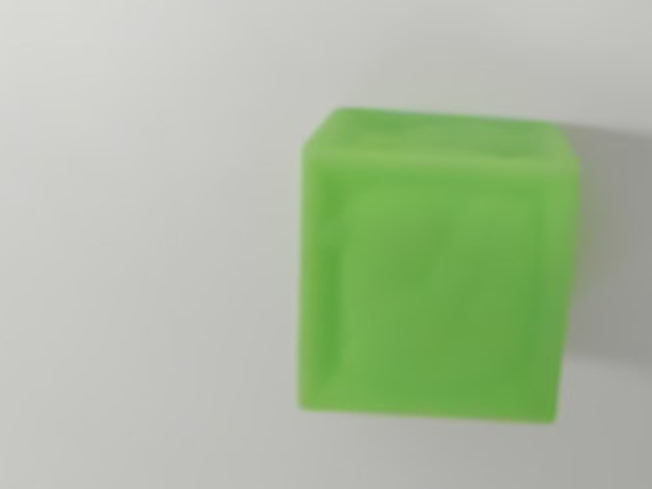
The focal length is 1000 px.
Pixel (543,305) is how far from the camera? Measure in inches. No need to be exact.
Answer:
7 in
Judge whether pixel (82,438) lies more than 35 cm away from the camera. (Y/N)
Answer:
N
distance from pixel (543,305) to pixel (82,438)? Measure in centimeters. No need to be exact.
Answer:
14 cm
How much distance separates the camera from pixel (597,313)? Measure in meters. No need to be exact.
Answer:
0.24 m
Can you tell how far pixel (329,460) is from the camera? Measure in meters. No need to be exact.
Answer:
0.26 m
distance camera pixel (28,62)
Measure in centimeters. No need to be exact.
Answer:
25 cm
